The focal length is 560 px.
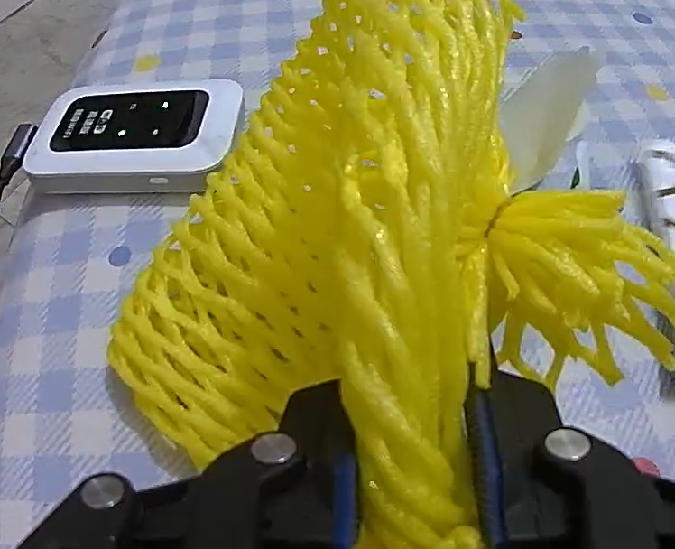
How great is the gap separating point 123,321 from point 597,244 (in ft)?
0.421

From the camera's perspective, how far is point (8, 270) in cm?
20.1

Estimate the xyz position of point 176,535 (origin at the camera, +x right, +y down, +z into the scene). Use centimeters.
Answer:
(-2.4, 3.7, 7.2)

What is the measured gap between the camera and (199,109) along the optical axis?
220 millimetres

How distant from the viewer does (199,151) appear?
20.7 centimetres

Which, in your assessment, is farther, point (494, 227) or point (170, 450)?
point (170, 450)

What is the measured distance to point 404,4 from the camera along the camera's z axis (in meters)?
0.115

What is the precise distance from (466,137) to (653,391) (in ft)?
0.396

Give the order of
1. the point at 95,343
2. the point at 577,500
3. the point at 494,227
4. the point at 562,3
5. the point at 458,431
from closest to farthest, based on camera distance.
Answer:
the point at 577,500
the point at 458,431
the point at 494,227
the point at 95,343
the point at 562,3

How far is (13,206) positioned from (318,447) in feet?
2.907

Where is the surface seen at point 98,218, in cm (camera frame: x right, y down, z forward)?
(-9.8, -2.0, 21.2)

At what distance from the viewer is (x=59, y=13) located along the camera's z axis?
1114 millimetres

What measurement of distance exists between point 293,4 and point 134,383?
24.5 cm

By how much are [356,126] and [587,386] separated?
4.71 inches

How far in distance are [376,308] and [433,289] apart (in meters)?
0.011

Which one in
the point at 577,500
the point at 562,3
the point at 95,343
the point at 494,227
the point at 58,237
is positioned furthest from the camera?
the point at 562,3

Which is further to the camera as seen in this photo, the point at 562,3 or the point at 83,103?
the point at 562,3

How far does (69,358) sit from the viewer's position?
17.7 centimetres

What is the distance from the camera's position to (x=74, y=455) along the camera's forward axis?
0.520 feet

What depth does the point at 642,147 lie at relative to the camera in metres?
0.229

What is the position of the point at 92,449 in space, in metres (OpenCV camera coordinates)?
(-0.079, 0.057, 0.160)

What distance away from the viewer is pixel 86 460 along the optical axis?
0.157 meters

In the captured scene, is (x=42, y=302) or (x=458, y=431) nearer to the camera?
(x=458, y=431)
